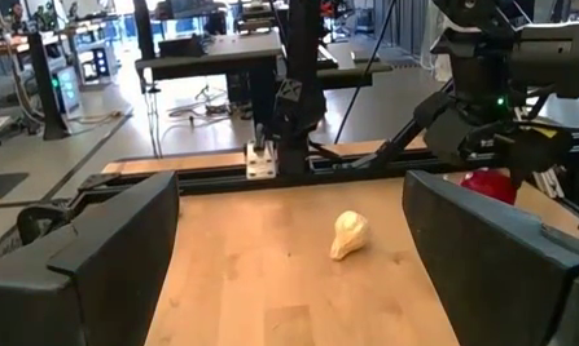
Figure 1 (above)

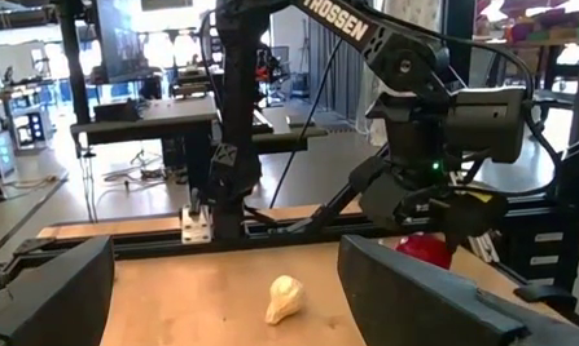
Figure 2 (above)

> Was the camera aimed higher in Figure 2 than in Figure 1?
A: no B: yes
B
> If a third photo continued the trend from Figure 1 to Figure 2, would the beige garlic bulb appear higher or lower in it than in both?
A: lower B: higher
A
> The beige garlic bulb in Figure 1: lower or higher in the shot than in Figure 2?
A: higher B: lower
A
